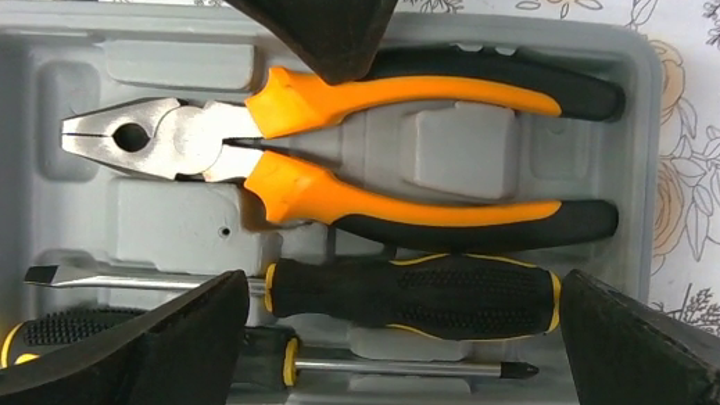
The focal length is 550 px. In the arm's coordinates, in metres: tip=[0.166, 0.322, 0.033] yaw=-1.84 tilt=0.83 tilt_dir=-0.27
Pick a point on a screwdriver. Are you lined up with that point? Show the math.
Screwdriver: pixel (450, 296)
Spot straight below the gripper: (402, 281)
Gap right in the image ≈ 0.013 m
Gap up in the image ≈ -0.004 m
Image right, in the arm's axes = (cos(yaw), sin(yaw)) = (cos(-1.84), sin(-1.84)) = (-0.266, -0.964)
Image up, in the arm's axes = (-sin(yaw), cos(yaw)) = (0.964, -0.266)
Move = gap right × image right + gap up × image up = 0.013 × (-0.266, -0.964) + (-0.004) × (0.964, -0.266) = (-0.007, -0.011) m
New position = tip + move = (0.166, 0.322) + (-0.007, -0.011) = (0.159, 0.311) m
Distance to move = √((-0.007)² + (-0.011)²) = 0.013 m
Lined up (within 0.02 m)? 0.013 < 0.02, so yes
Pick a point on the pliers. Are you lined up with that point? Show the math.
Pliers: pixel (169, 139)
Spot straight below the gripper: (402, 281)
Gap right in the image ≈ -0.067 m
Gap up in the image ≈ 0.041 m
Image right, in the arm's axes = (cos(yaw), sin(yaw)) = (cos(-1.84), sin(-1.84)) = (-0.266, -0.964)
Image up, in the arm's axes = (-sin(yaw), cos(yaw)) = (0.964, -0.266)
Move = gap right × image right + gap up × image up = -0.067 × (-0.266, -0.964) + 0.041 × (0.964, -0.266) = (0.057, 0.054) m
New position = tip + move = (0.166, 0.322) + (0.057, 0.054) = (0.223, 0.376) m
Distance to move = √(0.057² + 0.054²) = 0.079 m
Lined up (within 0.02 m)? 0.079 ≥ 0.02, so no
